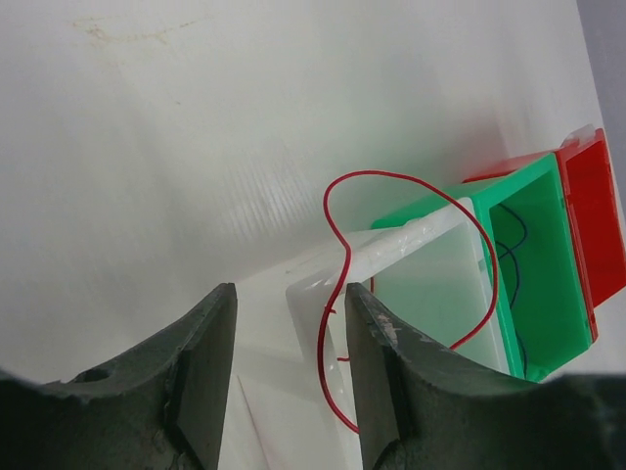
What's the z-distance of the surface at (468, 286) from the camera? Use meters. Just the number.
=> 0.219
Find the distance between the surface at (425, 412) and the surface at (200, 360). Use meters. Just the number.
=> 0.046
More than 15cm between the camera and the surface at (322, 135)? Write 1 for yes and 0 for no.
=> 1
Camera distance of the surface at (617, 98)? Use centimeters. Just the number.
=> 67.7
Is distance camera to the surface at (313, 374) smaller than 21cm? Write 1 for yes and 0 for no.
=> 1
